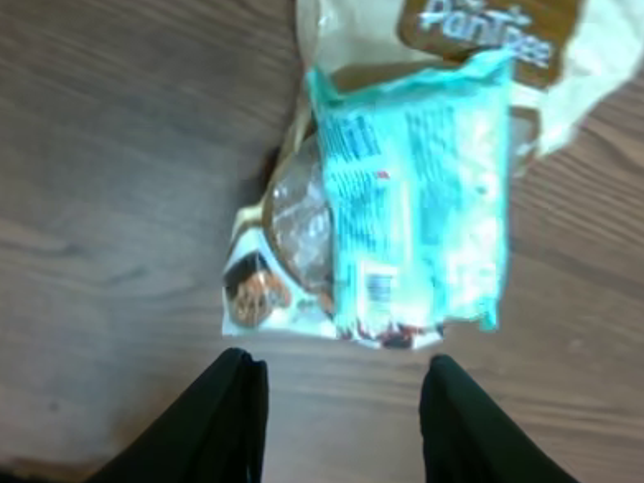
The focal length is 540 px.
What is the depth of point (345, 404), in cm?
34.5
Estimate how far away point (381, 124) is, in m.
0.203
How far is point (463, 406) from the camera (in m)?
0.073
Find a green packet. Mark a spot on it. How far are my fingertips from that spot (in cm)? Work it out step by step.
Where the fingertips would meet: pixel (334, 378), depth ~ 9.5 cm
Green packet: pixel (415, 132), depth ~ 20.1 cm
Ahead = object depth - fingertip depth = 20.1 - 9.5 = 10.6 cm
Right of the fingertips ~ 2.9 cm
Down from the fingertips ~ -5.5 cm
Straight-line distance = sqrt(ahead**2 + right**2 + down**2) = sqrt(10.6**2 + 2.9**2 + (-5.5)**2) = 12.3 cm
